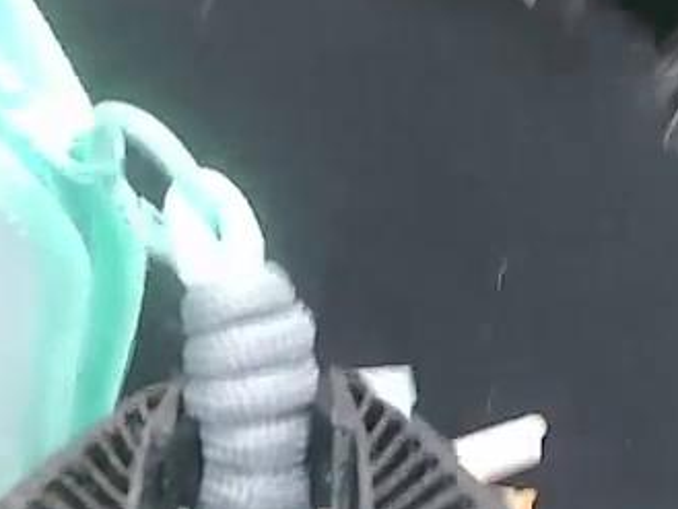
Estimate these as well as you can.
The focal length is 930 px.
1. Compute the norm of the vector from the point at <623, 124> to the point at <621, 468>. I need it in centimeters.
~20.3 centimeters
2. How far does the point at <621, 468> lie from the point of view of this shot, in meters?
I'd say 0.425 meters.
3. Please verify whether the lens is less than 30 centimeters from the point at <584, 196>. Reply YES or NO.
NO
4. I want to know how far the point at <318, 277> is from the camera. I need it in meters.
The depth is 0.404 meters.
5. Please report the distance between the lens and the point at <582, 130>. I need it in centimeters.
Somewhere near 51.6 centimeters.
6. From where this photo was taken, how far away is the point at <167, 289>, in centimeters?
37.1 centimeters from the camera.
